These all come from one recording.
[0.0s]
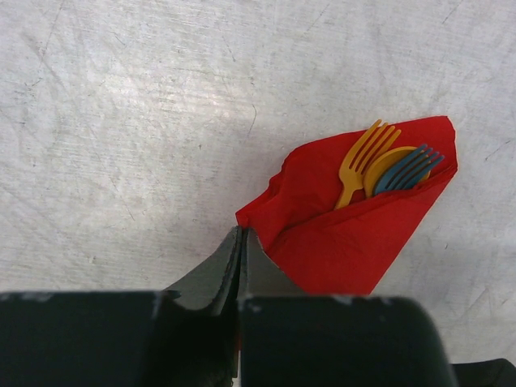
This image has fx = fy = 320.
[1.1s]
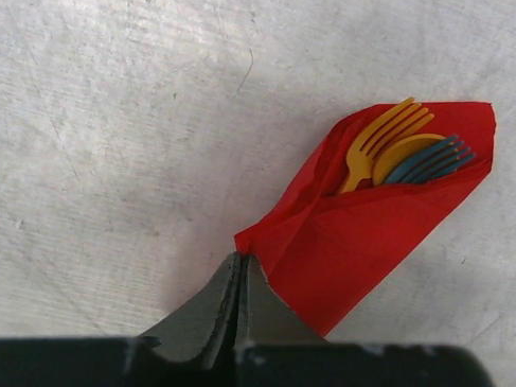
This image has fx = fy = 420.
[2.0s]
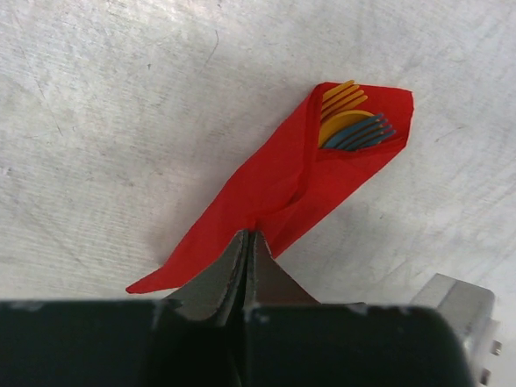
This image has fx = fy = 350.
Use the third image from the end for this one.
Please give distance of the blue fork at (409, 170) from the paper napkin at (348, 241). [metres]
0.06 m
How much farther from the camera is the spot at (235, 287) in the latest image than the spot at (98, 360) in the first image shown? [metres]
0.06 m
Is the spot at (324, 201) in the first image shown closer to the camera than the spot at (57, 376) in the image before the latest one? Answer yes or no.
no
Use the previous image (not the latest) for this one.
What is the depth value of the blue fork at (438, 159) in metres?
0.22 m
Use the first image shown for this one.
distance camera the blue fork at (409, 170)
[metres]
0.21 m
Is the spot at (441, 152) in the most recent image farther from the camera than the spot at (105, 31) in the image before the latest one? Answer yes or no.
yes
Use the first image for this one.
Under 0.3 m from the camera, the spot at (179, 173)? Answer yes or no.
yes
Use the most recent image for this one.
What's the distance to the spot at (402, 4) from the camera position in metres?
0.21 m
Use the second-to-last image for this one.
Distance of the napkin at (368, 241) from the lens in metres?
0.23 m
